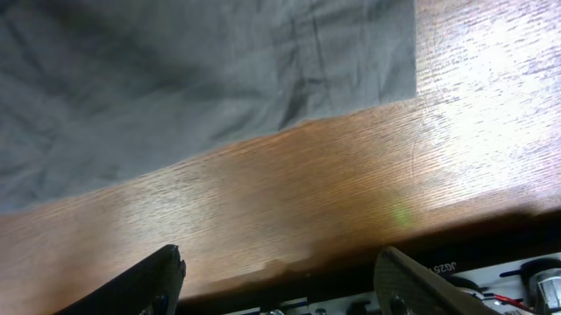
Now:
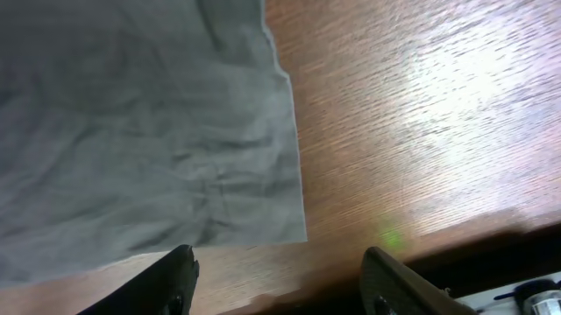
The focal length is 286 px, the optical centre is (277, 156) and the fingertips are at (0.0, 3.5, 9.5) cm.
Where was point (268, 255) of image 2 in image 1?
[281, 220]
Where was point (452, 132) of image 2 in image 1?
[463, 103]
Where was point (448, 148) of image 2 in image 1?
[458, 119]
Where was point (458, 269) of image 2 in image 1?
[465, 248]
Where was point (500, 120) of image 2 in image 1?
[510, 92]
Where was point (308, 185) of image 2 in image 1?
[323, 147]
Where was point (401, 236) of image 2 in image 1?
[409, 209]
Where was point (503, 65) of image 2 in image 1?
[514, 36]
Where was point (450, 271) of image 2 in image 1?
[457, 248]
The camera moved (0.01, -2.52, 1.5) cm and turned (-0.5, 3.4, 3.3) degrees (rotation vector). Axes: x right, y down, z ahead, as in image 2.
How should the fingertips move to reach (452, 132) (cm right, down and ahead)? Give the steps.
Match in image 1: (463, 103)
Lens distortion: small
With the camera's turn undone = (463, 103) rotated by (0.5, -3.4, -3.3) degrees = (437, 93)
Disparity in y = 93 - 132 = -39 px
Pixels from centre = 93 - 156 = -63 px
Depth = (focal length × move down - pixels from centre × move ahead) / disparity = (286 × (-2.52) - (-63) × 1.5) / (-39) = (-720.72 - (-94.5)) / (-39) = -626.22 / (-39) = 16.1 cm
Right of the camera ≈ 10.0 cm
Down from the camera ≈ -1.4 cm
From the fingertips = (right, down, depth) - fingertips = (10.0, -1.4, 16.1) - (0.0, 3.5, 9.5) = (10.0, -4.9, 6.6) cm
Between the fingers? no
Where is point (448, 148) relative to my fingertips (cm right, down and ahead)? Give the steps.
Match in image 1: (458, 119)
Lens distortion: small
With the camera's turn undone = (458, 119) rotated by (0.5, -3.4, -3.3) degrees = (433, 108)
Disparity in y = 108 - 148 = -40 px
Pixels from centre = 108 - 156 = -48 px
Depth = (focal length × move down - pixels from centre × move ahead) / disparity = (286 × (-2.52) - (-48) × 1.5) / (-40) = (-720.72 - (-72)) / (-40) = -648.72 / (-40) = 16.2 cm
Right of the camera = (x - centre x) × depth / focal length = (448 - 277) × 16.2 / 286 = 9.7 cm
Down from the camera = (y - centre y) × depth / focal length = (148 - 156) × 16.2 / 286 = -0.5 cm
From the fingertips = (right, down, depth) - fingertips = (9.7, -0.5, 16.2) - (0.0, 3.5, 9.5) = (9.7, -4.0, 6.7) cm
Between the fingers? no
